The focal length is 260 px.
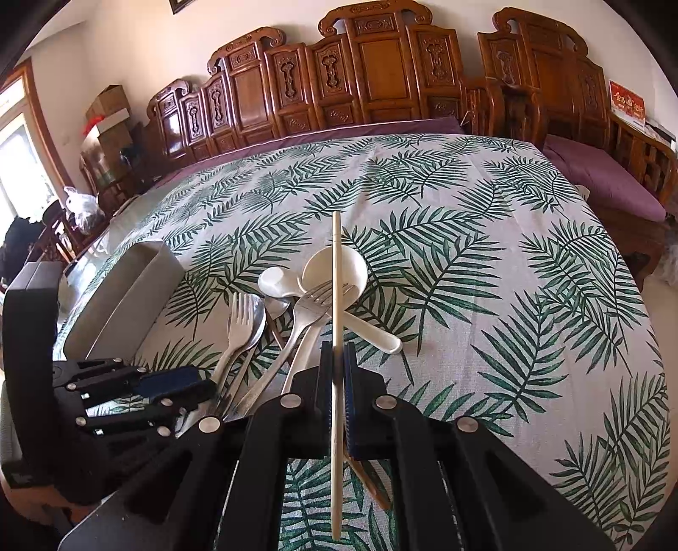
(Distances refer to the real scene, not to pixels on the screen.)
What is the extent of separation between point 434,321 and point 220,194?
0.469m

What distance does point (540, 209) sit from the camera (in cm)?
24.7

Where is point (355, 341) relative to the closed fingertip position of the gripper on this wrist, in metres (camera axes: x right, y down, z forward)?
(0.012, 0.005, 0.063)

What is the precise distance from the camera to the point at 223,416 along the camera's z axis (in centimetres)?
16.8

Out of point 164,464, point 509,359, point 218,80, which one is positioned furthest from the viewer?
point 218,80

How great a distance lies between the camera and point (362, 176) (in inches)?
14.62

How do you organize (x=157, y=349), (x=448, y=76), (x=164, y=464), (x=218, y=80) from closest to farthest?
(x=164, y=464), (x=157, y=349), (x=448, y=76), (x=218, y=80)

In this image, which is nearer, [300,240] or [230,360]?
[230,360]

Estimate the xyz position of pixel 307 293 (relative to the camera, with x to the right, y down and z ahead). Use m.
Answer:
(-0.024, 0.006, 0.208)

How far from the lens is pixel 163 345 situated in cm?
23.1

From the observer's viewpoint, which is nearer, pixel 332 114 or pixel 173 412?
pixel 173 412

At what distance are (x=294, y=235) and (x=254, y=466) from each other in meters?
0.275

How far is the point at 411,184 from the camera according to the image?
0.330 m

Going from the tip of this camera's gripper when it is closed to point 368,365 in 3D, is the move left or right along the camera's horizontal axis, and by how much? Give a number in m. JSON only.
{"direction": "right", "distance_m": 0.021}

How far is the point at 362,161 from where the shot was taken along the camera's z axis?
16.44 inches

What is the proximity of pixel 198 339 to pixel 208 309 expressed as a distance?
0.037 m

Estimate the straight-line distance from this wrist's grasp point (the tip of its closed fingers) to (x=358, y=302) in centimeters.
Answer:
9.0

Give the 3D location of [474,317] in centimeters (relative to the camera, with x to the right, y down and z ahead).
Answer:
(10.5, 2.4, 18.1)

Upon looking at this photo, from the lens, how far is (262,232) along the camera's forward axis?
0.325 metres

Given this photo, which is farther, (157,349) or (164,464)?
(157,349)

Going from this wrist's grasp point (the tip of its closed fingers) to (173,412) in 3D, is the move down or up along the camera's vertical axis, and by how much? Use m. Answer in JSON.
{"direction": "down", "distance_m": 0.041}

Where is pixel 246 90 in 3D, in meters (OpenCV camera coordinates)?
(-0.485, -1.043, 1.037)

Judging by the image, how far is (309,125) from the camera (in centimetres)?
108.9

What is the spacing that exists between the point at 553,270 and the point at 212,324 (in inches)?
13.31

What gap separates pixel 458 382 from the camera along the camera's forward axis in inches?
5.98

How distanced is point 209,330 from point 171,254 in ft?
0.429

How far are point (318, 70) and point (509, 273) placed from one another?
1242 millimetres
